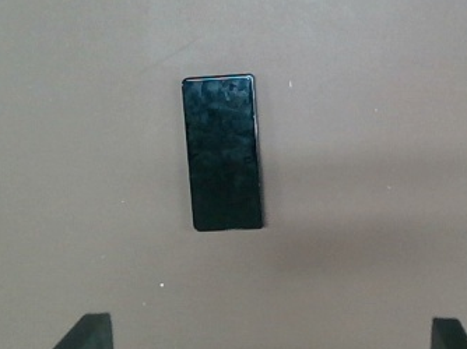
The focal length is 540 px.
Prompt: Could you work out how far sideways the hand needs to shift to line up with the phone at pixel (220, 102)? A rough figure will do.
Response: left 8 centimetres

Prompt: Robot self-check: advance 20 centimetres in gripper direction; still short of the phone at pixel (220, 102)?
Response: yes

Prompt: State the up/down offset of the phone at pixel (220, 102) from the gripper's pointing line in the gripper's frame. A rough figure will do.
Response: up 5 centimetres

